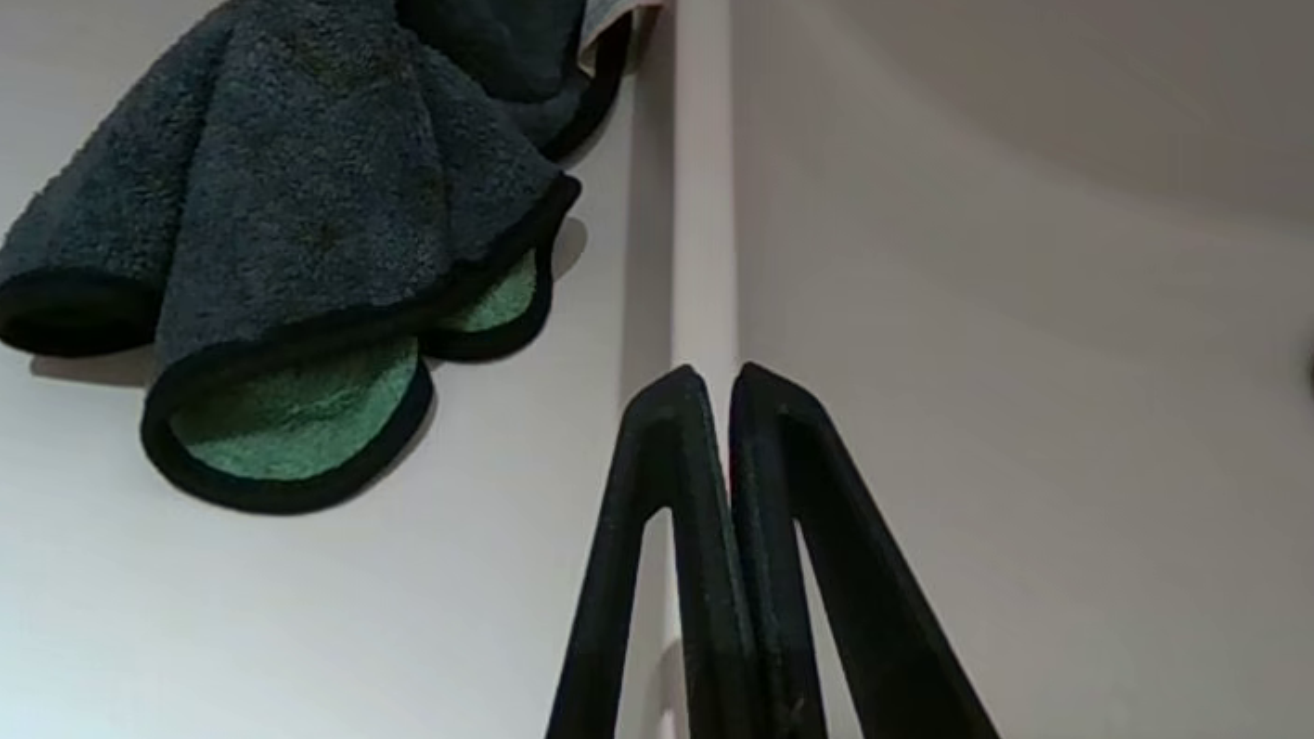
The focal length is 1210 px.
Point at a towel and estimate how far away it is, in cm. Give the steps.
Pixel: (312, 169)
Opposite edges: (190, 28), (552, 294)
Apparent size = sqrt((552 - 190)^2 + (294 - 28)^2) = 449 px
True size: about 11.9 cm
Distance from the camera = focal length * true size / apparent size = 1210 * 11.9 / 449 = 32.1 cm
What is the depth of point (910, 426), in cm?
39.3
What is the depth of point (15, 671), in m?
0.282
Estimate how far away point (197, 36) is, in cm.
29.4
